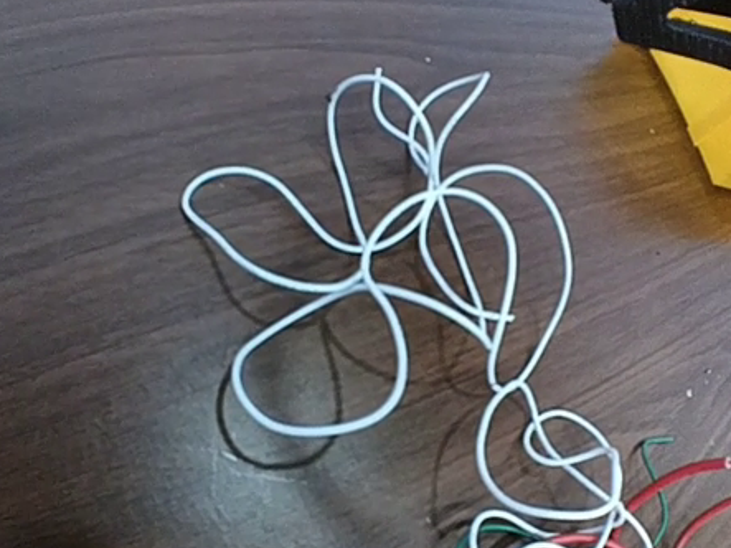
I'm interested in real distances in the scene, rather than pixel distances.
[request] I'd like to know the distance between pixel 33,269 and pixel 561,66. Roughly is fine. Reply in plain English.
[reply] Pixel 33,269 and pixel 561,66 sit about 11 inches from each other.
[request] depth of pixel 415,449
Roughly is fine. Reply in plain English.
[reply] From where the picture was taken, pixel 415,449 is about 6 inches away.
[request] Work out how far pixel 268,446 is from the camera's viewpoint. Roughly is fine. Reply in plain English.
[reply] Looking through the camera, pixel 268,446 is about 6 inches away.
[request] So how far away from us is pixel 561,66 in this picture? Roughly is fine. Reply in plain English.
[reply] The distance between the lens and pixel 561,66 is 11 inches.
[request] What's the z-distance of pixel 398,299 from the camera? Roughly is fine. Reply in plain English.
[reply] Along the camera's viewing axis, pixel 398,299 is 7 inches out.
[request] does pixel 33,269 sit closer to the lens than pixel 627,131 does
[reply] yes
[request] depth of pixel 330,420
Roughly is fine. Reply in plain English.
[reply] The camera is separated from pixel 330,420 by 6 inches.
